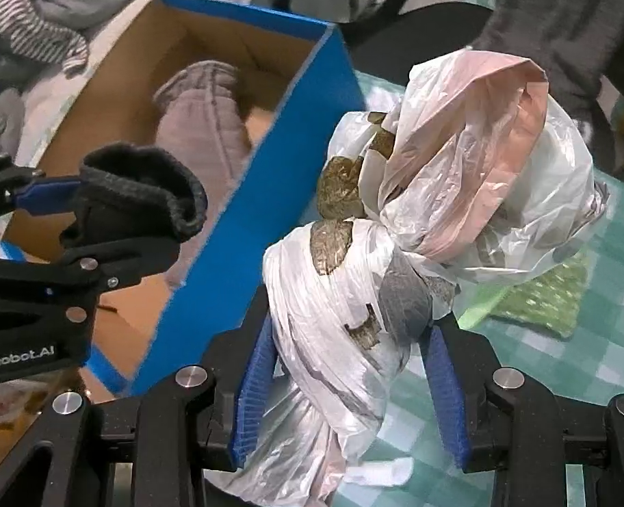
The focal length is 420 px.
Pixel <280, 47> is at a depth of 34 cm.
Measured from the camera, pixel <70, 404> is 7 cm away.
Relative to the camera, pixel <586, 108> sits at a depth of 48 cm.
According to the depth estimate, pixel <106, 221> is 16 cm from the camera.
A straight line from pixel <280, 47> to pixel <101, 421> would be 34 cm long.
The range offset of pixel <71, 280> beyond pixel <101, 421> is 6 cm.
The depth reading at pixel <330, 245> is 10 cm.
